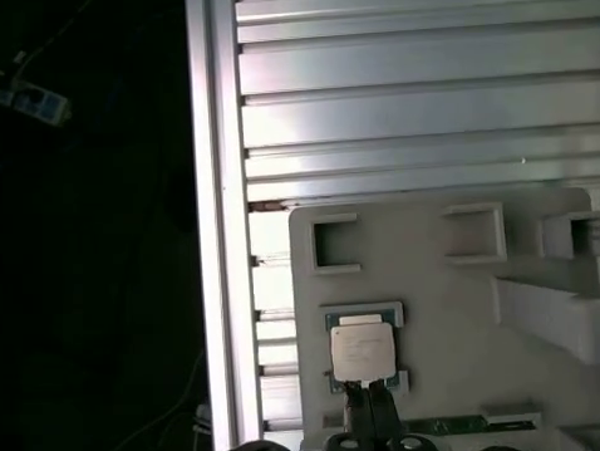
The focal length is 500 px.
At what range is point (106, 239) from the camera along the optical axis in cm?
121.6

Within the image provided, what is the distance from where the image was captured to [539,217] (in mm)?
349

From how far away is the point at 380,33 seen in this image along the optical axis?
0.367 m

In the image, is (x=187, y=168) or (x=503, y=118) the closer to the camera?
(x=503, y=118)

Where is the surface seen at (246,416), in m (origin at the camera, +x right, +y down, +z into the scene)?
(-0.039, 0.139, 0.363)

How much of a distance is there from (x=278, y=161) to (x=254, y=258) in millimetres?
74

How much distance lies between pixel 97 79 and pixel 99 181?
0.250m

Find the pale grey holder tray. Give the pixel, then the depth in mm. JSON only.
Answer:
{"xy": [463, 290], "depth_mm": 349}

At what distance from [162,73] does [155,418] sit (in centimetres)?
82.9

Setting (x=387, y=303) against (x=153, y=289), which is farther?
(x=153, y=289)

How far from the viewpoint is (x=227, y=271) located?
370mm

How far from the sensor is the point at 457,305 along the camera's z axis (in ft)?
1.145

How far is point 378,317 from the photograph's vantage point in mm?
340

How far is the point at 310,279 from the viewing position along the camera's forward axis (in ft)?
1.176

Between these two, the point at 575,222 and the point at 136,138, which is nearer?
the point at 575,222

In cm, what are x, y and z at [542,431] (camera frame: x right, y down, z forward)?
(17.1, 14.5, 34.1)

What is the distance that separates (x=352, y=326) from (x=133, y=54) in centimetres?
110.1

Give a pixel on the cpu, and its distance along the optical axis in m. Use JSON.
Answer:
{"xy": [360, 352], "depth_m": 0.338}

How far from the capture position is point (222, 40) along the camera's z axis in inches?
14.75
